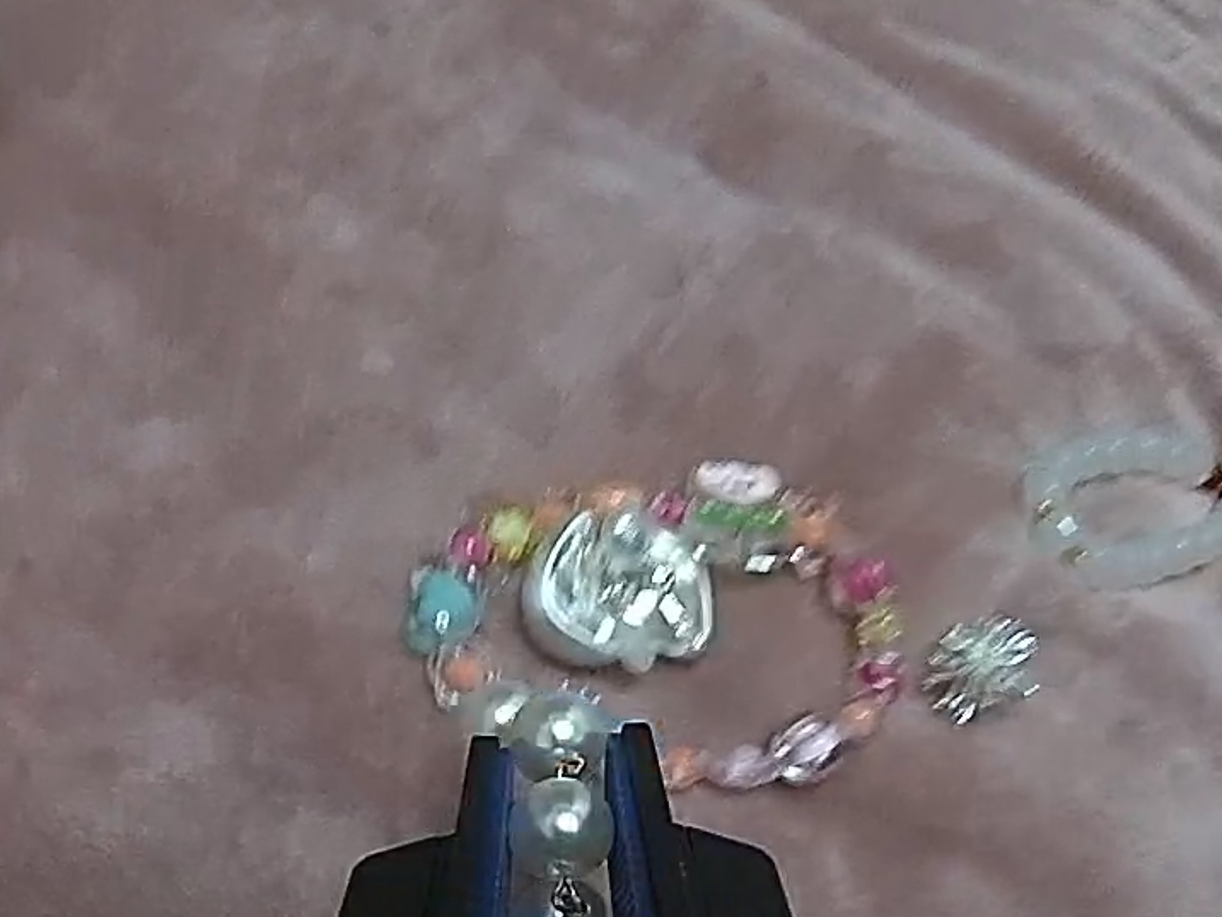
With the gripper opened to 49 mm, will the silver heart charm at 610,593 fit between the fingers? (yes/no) yes
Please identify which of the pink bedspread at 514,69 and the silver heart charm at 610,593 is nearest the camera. silver heart charm
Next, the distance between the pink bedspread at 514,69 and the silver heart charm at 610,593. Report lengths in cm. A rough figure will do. 14
